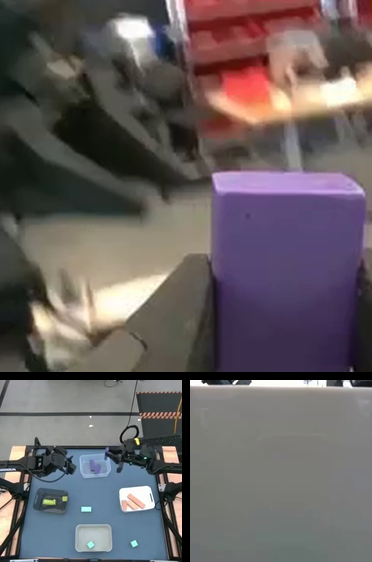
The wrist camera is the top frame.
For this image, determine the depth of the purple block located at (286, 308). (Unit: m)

0.096 metres

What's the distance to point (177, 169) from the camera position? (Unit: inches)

12.4 inches

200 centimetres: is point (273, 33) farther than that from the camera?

yes

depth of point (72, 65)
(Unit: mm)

330 millimetres

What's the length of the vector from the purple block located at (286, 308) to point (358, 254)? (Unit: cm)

1.5 centimetres

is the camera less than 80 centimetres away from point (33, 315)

yes

